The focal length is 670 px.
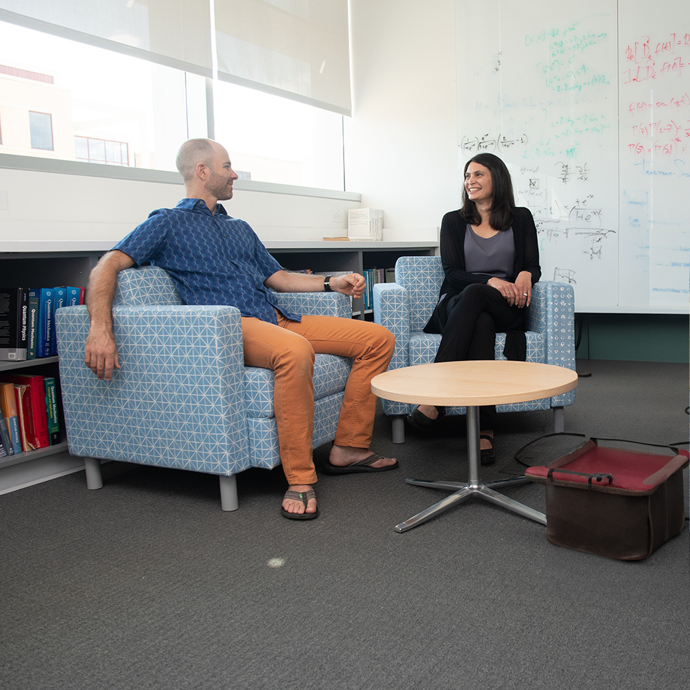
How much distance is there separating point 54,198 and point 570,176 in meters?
2.81

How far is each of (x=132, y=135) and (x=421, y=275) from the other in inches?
63.7

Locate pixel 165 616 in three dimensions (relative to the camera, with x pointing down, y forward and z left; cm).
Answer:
(57, 139, 37)

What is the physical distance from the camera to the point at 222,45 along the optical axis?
3707mm

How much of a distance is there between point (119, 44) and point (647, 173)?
2.83 metres

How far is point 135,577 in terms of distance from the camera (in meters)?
1.57

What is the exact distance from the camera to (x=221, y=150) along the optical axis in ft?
7.88

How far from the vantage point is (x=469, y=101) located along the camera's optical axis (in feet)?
13.7

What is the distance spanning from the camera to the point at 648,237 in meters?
3.74

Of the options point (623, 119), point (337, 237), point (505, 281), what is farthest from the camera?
point (337, 237)

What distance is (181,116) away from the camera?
12.0 ft

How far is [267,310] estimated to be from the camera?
7.72ft

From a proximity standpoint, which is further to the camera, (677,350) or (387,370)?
(677,350)

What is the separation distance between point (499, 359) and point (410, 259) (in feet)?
2.22

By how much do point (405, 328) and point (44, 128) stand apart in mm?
1775

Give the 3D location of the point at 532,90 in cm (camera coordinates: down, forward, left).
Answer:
(-152, 398, -112)

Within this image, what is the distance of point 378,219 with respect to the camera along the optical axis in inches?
182

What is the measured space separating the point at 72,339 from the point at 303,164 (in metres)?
2.85

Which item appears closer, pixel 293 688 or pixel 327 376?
pixel 293 688

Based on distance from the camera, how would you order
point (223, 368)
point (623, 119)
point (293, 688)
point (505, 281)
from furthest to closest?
point (623, 119) → point (505, 281) → point (223, 368) → point (293, 688)

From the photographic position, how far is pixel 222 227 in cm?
239

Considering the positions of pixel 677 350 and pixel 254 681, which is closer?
pixel 254 681

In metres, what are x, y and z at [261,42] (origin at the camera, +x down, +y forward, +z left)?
(-1.80, 3.97, 0.49)
